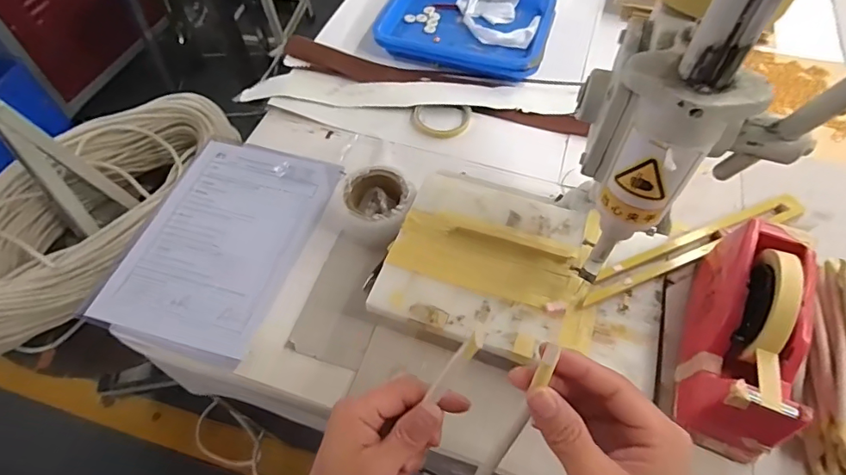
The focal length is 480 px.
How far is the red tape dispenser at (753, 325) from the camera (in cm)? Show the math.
Opposite edges: (748, 220), (740, 462)
Actual size ≈ 22.1 cm
Size in the image = √((748 - 740)² + (462 - 220)²) = 242 px
Depth = focal length × actual size / size in the image = 480 × 22.1 / 242 = 43.8 cm
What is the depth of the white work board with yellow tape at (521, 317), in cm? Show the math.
Opposite edges: (392, 241), (657, 323)
Actual size ≈ 31.2 cm
Size in the image = √((657 - 392)² + (323 - 241)²) = 277 px
Depth = focal length × actual size / size in the image = 480 × 31.2 / 277 = 54.1 cm
